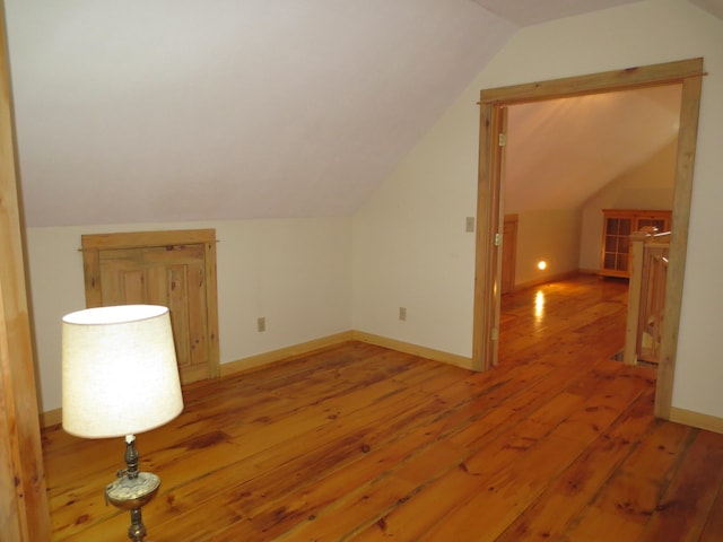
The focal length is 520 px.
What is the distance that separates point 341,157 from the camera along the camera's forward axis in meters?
3.81

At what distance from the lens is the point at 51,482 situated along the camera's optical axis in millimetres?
2420

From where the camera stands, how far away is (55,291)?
9.71 ft

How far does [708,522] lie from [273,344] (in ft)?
9.73

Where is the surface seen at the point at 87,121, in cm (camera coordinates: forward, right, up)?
(240, -126, 69)

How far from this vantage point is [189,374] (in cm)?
363

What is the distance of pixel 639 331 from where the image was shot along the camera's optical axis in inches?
161

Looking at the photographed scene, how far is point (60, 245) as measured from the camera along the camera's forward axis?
297 cm

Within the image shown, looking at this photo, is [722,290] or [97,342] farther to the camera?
[722,290]

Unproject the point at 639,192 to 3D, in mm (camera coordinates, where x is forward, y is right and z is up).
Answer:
(8023, 4264, 1202)

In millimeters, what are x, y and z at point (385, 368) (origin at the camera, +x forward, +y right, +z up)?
(4039, 187, -753)

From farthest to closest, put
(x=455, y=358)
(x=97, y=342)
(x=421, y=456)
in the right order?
(x=455, y=358) → (x=421, y=456) → (x=97, y=342)

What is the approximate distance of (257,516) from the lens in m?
2.17

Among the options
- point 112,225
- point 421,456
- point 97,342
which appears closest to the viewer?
point 97,342

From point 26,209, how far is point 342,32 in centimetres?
187

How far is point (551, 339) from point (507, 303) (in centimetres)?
159

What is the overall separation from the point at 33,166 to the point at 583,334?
454cm

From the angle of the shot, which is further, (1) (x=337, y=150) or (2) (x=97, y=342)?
(1) (x=337, y=150)

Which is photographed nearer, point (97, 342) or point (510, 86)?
point (97, 342)

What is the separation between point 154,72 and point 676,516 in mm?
2952

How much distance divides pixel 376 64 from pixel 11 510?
2.72m

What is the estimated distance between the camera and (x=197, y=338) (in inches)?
145

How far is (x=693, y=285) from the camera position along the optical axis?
293 cm
